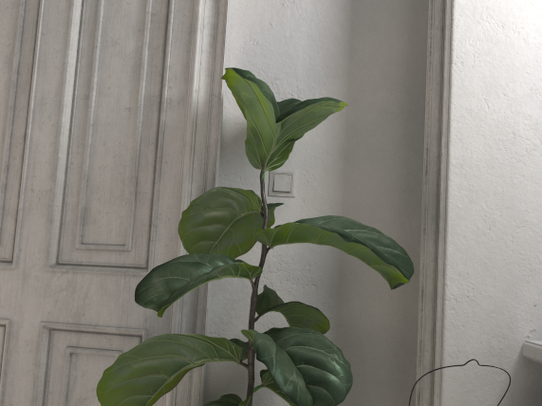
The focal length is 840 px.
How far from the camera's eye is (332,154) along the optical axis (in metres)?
2.51

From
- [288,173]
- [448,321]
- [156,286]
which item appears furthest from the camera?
[288,173]

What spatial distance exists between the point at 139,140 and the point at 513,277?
1198 millimetres

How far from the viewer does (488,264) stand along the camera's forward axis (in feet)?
6.93

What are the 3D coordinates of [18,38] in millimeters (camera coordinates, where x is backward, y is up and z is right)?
(-2849, 547, -833)

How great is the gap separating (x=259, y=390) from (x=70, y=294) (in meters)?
0.66

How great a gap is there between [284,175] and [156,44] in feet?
1.93

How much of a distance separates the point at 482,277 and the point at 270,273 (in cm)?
66

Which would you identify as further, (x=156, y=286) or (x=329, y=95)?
(x=329, y=95)

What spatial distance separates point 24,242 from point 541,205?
1.59 metres

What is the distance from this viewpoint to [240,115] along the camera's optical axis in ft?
8.29

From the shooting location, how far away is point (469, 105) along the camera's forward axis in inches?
84.5

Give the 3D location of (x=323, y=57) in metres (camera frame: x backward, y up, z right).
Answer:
(-2.54, 0.44, 0.16)

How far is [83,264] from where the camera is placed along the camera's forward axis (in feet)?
8.71

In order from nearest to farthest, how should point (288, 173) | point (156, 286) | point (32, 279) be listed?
point (156, 286), point (288, 173), point (32, 279)

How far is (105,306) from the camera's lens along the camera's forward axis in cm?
259

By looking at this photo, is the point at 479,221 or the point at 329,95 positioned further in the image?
the point at 329,95

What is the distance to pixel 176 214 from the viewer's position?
8.27 ft

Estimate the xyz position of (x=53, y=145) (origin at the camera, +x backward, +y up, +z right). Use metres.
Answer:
(-2.73, 0.18, -0.68)

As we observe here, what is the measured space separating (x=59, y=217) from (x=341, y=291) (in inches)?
36.2

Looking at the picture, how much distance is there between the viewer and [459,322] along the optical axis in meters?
2.10

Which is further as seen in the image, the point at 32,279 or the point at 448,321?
the point at 32,279

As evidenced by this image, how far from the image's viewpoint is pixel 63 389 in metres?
2.63
